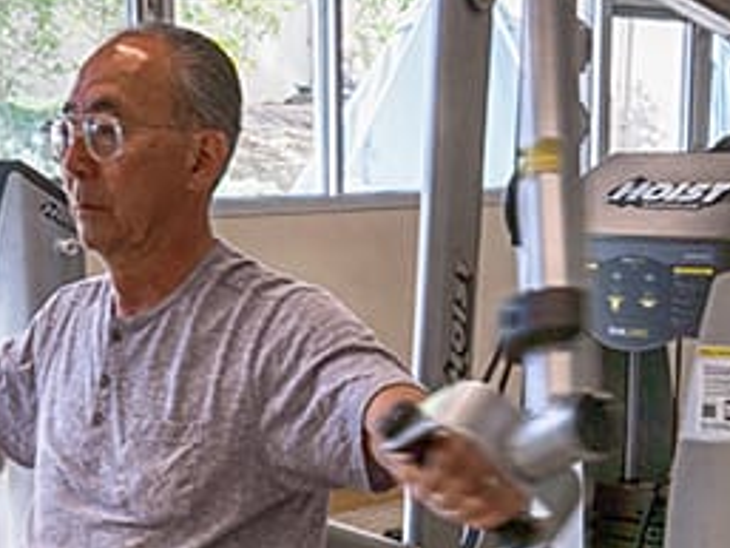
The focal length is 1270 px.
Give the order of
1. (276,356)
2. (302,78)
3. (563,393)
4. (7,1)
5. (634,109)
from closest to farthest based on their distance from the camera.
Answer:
(563,393), (276,356), (7,1), (302,78), (634,109)

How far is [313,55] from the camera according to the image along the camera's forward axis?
4.81 m

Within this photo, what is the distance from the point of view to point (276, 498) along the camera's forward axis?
1.34 metres

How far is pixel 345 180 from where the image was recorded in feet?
16.1

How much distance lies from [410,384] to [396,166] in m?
3.87

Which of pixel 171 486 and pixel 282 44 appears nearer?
pixel 171 486

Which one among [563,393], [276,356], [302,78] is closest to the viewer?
[563,393]

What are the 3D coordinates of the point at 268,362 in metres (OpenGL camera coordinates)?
(-0.09, -0.09, -1.33)

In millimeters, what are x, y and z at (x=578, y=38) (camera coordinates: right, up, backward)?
(154, 172, -912)

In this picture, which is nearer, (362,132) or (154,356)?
(154,356)

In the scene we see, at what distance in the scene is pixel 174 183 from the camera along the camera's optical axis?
54.2 inches

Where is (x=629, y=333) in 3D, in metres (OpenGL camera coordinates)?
(0.33, -0.07, -1.55)

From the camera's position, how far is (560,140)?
85cm

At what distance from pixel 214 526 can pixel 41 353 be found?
356mm

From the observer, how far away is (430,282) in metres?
1.54

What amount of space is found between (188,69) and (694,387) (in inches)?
28.1

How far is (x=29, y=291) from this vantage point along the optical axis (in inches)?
98.6

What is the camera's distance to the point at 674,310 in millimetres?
1517

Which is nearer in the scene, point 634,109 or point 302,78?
point 302,78

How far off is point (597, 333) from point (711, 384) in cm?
16

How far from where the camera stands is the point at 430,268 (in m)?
1.54

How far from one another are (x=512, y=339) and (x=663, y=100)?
17.6ft

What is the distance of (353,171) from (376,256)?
38cm
